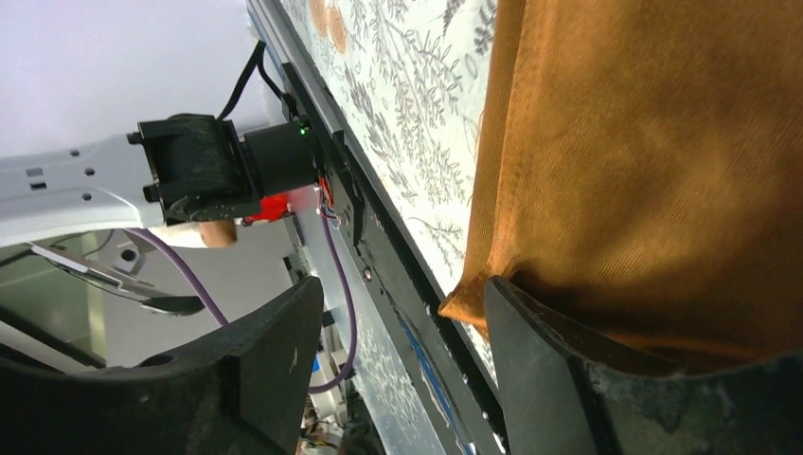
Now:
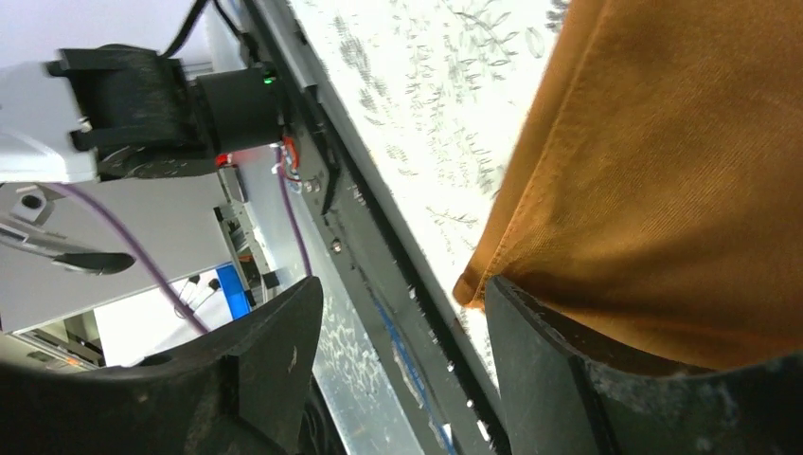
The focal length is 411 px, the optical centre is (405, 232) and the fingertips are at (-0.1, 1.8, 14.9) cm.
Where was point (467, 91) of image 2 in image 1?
[436, 115]
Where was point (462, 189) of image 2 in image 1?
[446, 201]
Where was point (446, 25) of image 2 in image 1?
[414, 62]
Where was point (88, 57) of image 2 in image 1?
[159, 126]
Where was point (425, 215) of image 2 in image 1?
[425, 231]
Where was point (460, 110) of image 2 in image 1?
[434, 132]
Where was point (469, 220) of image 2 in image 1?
[455, 230]
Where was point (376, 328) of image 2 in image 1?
[405, 350]
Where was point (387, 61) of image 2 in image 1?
[382, 99]
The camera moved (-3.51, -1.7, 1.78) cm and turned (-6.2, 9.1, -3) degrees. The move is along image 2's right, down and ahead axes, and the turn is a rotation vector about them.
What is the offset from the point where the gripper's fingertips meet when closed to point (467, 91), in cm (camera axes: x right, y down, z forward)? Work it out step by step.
Same point in image 1: (436, 115)
Lens distortion: small
Without the rotation = (436, 115) rotated by (6.2, -9.1, 3) degrees = (378, 65)
Shift in x = 378 - 467 = -89 px
Pixels from centre = 378 - 405 = -27 px
Depth = (focal length * move right - pixels from centre * move ahead) / shift = (411 * (-3.51) - (-27) * 1.78) / (-89) = (-1442.61 - (-48.06)) / (-89) = -1394.55 / (-89) = 15.7 cm
Right of the camera = (x - centre x) * depth / focal length = (467 - 405) * 15.7 / 411 = 2.4 cm
Down from the camera = (y - centre y) * depth / focal length = (91 - 232) * 15.7 / 411 = -5.4 cm
Offset = (right, down, depth) - fingertips = (2.4, -5.4, 15.7) - (-0.1, 1.8, 14.9) = (2.5, -7.2, 0.8) cm
Between the fingers? no
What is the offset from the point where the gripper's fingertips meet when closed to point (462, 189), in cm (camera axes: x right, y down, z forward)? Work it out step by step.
Same point in image 1: (446, 201)
Lens distortion: small
Without the rotation = (446, 201) rotated by (6.2, -9.1, 3) degrees = (383, 156)
Shift in x = 383 - 462 = -79 px
Pixels from centre = 383 - 405 = -22 px
Depth = (focal length * move right - pixels from centre * move ahead) / shift = (411 * (-3.51) - (-22) * 1.78) / (-79) = (-1442.61 - (-39.16)) / (-79) = -1403.45 / (-79) = 17.8 cm
Right of the camera = (x - centre x) * depth / focal length = (462 - 405) * 17.8 / 411 = 2.5 cm
Down from the camera = (y - centre y) * depth / focal length = (189 - 232) * 17.8 / 411 = -1.9 cm
Offset = (right, down, depth) - fingertips = (2.5, -1.9, 17.8) - (-0.1, 1.8, 14.9) = (2.6, -3.7, 2.9) cm
Between the fingers? no
